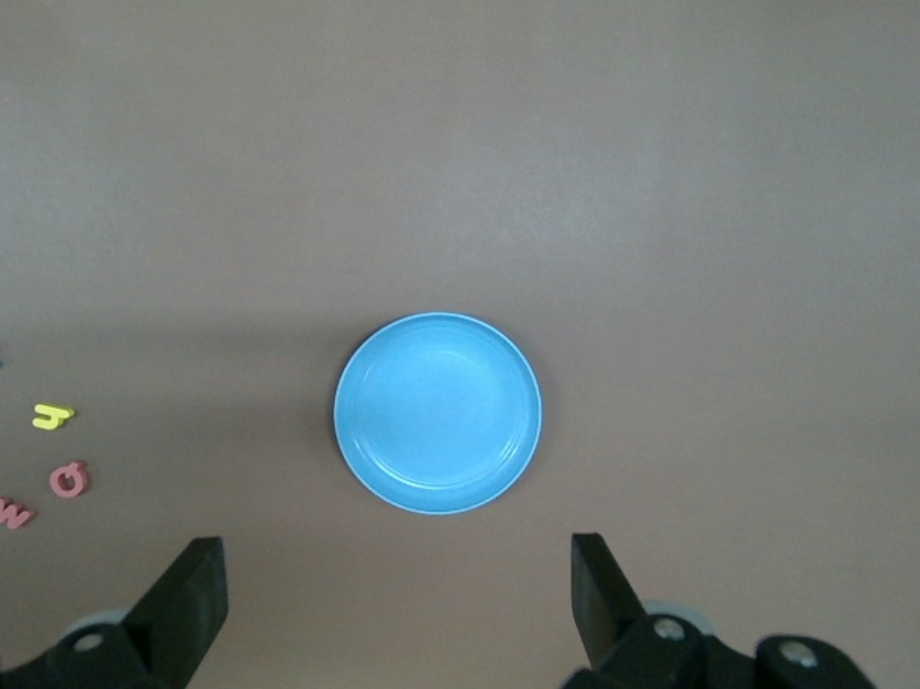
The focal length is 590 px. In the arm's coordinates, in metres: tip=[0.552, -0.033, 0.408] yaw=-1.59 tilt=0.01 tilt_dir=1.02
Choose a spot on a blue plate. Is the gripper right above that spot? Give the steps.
Blue plate: at (437, 403)
Where the gripper would land: (428, 345)
Error right in the image ≈ 0.007 m
Error up in the image ≈ -0.058 m
Image right, in the arm's axes = (cos(yaw), sin(yaw)) = (cos(-1.59), sin(-1.59)) = (-0.019, -1.000)
Image up, in the arm's axes = (-sin(yaw), cos(yaw)) = (1.000, -0.019)
Move = error right * image right + error up * image up = 0.007 * (-0.019, -1.000) + (-0.058) * (1.000, -0.019) = (-0.058, -0.006) m
Goal = tip + move = (0.552, -0.033) + (-0.058, -0.006) = (0.494, -0.039) m
Distance to move = sqrt((-0.058)^2 + (-0.006)^2) = 0.058 m
Lined up (within 0.02 m)? 0.058 >= 0.02, so no
